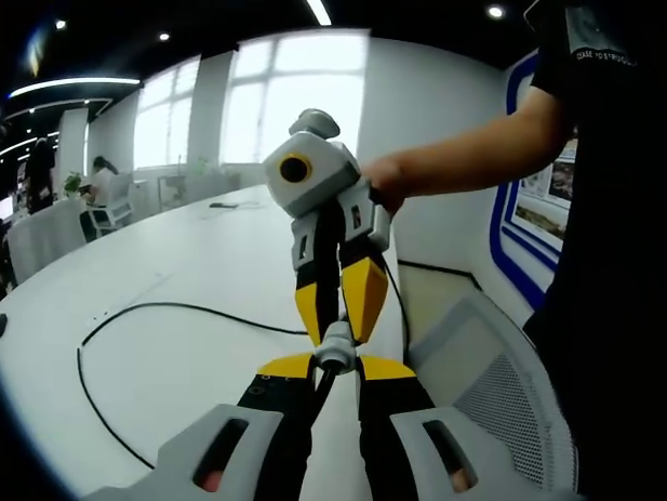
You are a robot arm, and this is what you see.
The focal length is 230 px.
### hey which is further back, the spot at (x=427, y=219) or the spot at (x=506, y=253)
spot at (x=427, y=219)

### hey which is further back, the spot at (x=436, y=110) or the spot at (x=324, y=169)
spot at (x=436, y=110)

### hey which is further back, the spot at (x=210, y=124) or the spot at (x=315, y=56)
spot at (x=210, y=124)

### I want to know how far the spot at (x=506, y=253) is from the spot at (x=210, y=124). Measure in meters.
3.82

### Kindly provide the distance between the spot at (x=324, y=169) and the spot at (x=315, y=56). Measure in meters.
2.85

